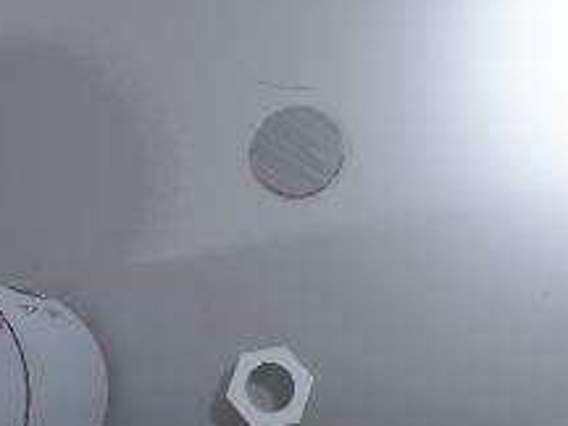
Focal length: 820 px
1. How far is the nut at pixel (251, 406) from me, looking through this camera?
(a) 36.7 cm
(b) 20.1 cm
b
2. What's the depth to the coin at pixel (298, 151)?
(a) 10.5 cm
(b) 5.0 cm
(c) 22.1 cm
c
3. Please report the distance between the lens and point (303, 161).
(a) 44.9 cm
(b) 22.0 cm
b
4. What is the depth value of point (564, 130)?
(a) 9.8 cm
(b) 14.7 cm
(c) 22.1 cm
c
